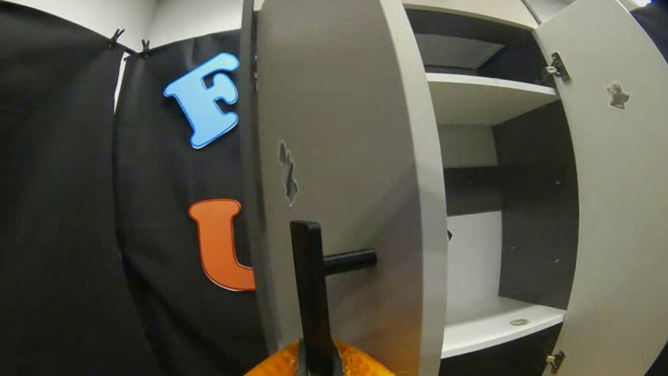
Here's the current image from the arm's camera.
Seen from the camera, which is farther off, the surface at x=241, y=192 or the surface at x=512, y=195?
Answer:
That's the surface at x=241, y=192.
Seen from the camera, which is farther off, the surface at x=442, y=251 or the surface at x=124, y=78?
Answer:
That's the surface at x=124, y=78.
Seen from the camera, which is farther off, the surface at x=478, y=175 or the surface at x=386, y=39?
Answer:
That's the surface at x=478, y=175.
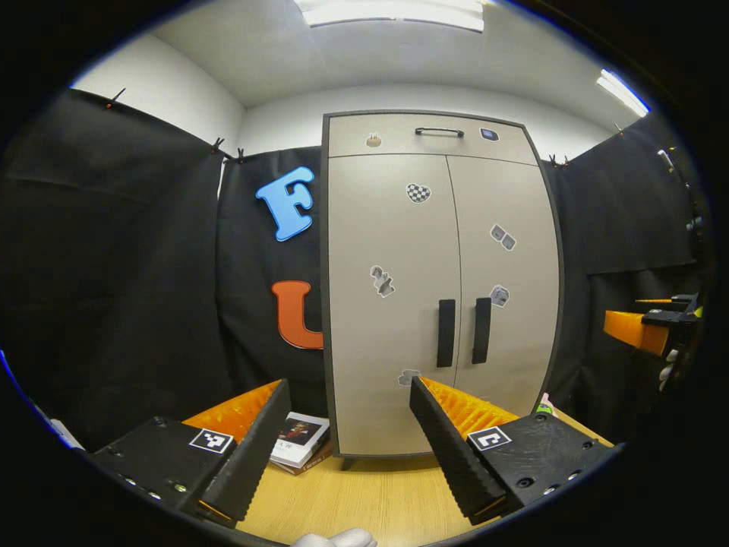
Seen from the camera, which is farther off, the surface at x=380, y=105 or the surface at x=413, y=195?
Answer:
That's the surface at x=380, y=105.
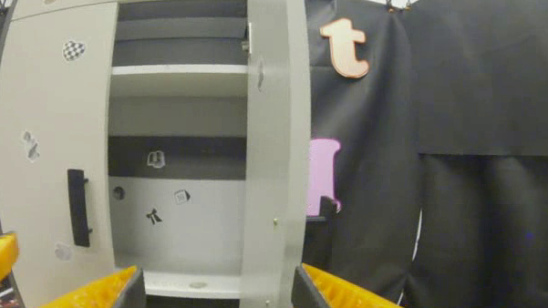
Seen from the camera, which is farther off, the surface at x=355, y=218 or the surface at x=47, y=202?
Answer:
That's the surface at x=355, y=218.
